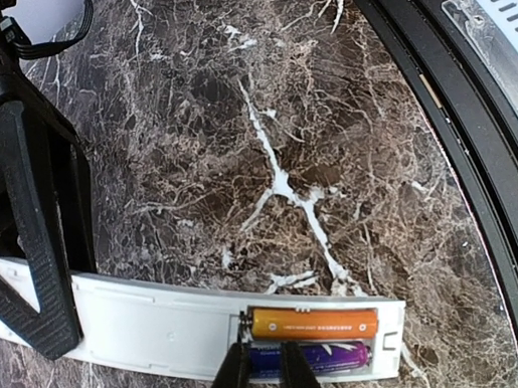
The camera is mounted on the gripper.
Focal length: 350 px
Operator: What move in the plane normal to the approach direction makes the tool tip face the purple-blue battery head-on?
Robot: Jog 0.026 m to the right and 0.008 m down.
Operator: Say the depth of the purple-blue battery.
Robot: Estimated at 0.099 m.
